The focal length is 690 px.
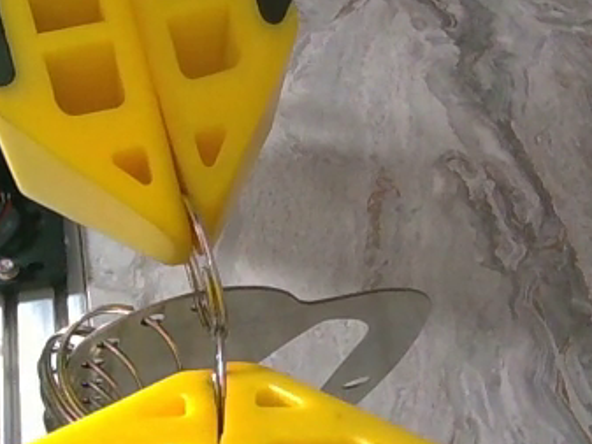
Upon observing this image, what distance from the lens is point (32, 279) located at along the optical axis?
408 millimetres

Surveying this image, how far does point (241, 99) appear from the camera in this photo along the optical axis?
0.103 metres

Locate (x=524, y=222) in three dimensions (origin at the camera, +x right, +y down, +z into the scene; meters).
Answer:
(0.155, -0.001, 0.495)

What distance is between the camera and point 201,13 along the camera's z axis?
10.2 centimetres

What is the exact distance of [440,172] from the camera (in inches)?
20.18

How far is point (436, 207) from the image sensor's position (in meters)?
0.492

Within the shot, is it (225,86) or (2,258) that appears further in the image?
(2,258)

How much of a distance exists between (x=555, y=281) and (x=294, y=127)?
206 millimetres

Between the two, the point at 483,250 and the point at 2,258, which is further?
the point at 483,250

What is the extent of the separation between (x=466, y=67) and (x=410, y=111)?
0.265 ft

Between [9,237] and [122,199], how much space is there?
0.360 m

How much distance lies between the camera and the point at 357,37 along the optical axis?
593 millimetres

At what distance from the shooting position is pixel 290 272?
0.444 m

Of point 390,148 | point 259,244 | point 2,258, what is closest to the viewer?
point 2,258

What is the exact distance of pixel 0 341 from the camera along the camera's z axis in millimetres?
389

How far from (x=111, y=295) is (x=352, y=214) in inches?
6.70

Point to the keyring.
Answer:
(204, 251)

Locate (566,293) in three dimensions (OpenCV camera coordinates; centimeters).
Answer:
(17.0, 4.4, 46.5)
